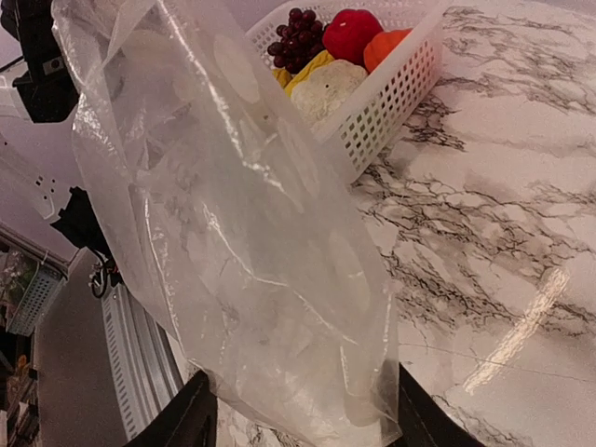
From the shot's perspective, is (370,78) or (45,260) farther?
(45,260)

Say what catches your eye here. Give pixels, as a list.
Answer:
- white basket (390, 92)
- bag (233, 214)

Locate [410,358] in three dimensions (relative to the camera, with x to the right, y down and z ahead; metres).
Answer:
(0.090, 0.103, 0.214)

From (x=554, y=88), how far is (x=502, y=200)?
157 millimetres

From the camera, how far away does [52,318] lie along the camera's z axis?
650 millimetres

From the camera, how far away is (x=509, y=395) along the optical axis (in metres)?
0.16

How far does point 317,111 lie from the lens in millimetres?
321

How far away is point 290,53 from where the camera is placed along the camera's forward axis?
0.44 metres

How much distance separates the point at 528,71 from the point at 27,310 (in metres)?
1.19

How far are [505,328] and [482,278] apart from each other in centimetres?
4.3

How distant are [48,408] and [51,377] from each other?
7.3cm

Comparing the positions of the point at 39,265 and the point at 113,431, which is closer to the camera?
the point at 113,431

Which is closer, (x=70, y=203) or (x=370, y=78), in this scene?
(x=370, y=78)

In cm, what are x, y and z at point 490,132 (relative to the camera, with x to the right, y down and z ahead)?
(19.5, -8.6, 26.3)

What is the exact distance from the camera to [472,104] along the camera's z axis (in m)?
0.29

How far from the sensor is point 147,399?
33.3 cm

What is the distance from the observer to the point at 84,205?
47.7 cm

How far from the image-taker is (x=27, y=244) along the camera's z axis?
2.135 ft
